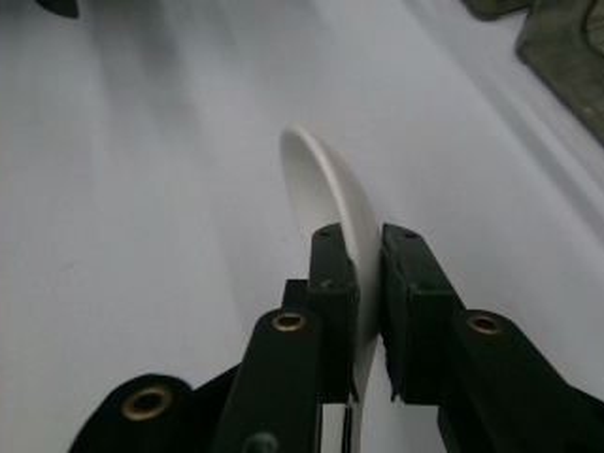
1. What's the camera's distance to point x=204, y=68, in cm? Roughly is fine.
~22 centimetres
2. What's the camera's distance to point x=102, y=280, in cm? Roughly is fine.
~17 centimetres
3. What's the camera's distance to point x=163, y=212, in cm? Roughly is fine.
~18 centimetres
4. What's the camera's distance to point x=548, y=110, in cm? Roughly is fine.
~19 centimetres
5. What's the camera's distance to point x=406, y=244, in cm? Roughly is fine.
~9 centimetres
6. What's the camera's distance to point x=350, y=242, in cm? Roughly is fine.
~9 centimetres
